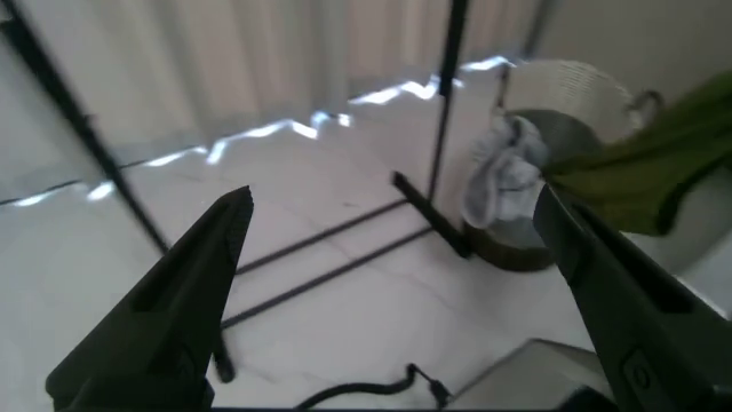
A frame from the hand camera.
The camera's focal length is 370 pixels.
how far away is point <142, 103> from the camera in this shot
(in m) 1.26
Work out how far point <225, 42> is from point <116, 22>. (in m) 0.32
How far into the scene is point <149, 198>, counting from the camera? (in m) 1.27
